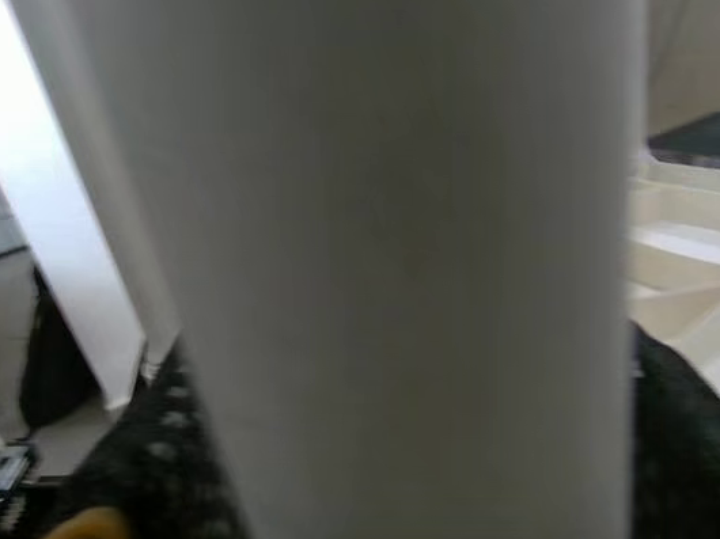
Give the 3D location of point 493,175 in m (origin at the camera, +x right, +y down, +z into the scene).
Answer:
(0.012, -0.008, 0.050)

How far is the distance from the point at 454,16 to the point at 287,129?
0.055ft

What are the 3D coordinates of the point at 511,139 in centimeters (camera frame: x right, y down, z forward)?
(1.3, -1.2, 4.9)

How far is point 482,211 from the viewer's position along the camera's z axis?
0.050 metres

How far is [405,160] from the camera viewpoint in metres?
0.049

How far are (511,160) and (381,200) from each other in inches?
0.48

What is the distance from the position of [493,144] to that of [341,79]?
0.014m

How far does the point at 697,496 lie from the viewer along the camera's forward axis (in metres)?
0.059

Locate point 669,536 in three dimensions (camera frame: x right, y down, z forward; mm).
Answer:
(35, 30, 62)

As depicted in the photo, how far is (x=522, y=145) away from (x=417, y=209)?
11mm

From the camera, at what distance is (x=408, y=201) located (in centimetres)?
5.0

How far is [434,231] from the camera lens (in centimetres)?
5.0

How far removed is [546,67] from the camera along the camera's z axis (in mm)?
49

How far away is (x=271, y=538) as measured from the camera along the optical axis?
0.204ft

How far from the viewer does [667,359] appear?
0.071 m

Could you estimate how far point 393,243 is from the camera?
0.051m
